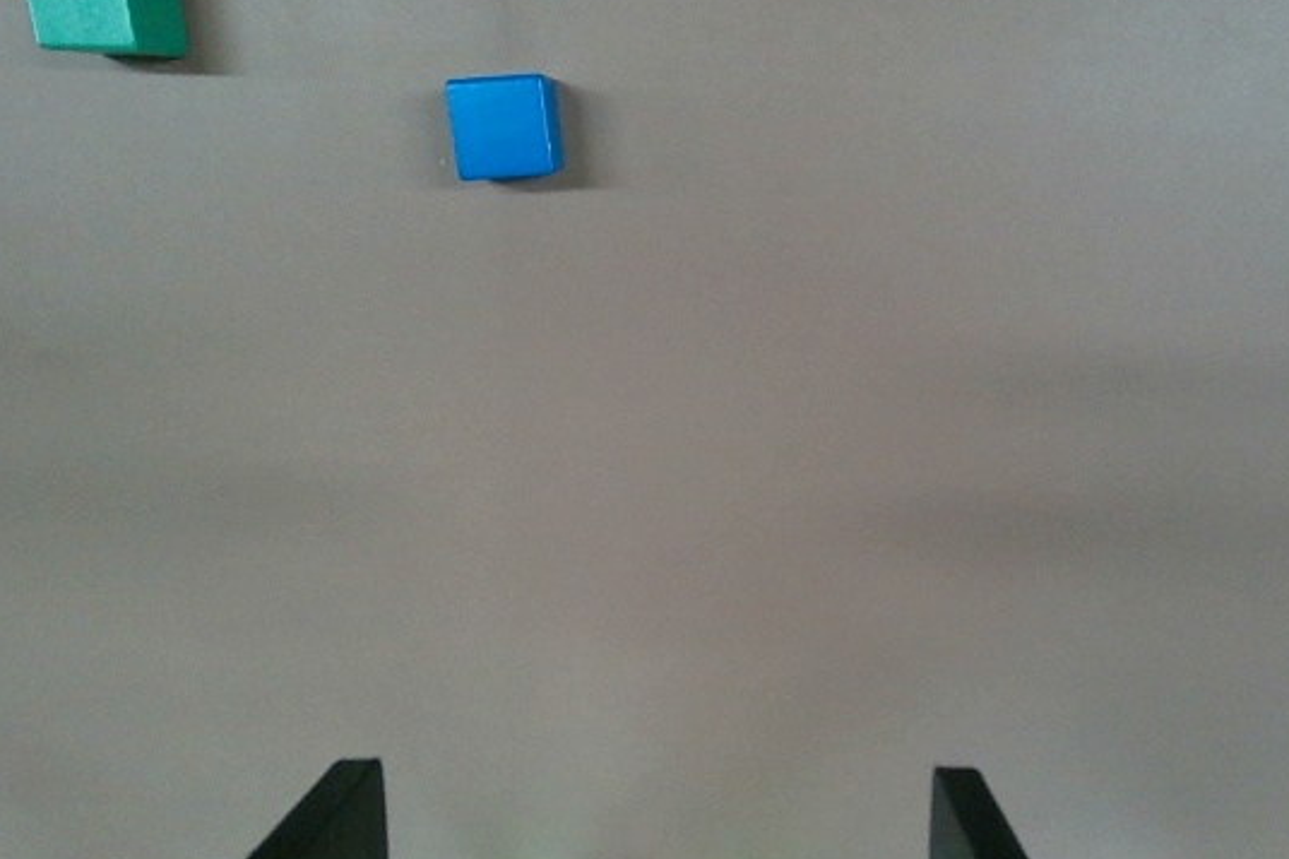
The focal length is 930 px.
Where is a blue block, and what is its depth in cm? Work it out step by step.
Pixel: (508, 133)
Opposite edges: (452, 132), (559, 120)
Apparent span = √((559 − 452)² + (132 − 120)²) = 108 px
Real span ≈ 5.5 cm
Distance = focal length × real span / apparent span = 930 × 5.5 / 108 = 47.4 cm
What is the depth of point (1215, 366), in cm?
57.6
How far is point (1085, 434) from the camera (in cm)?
58.9
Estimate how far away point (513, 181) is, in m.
0.53
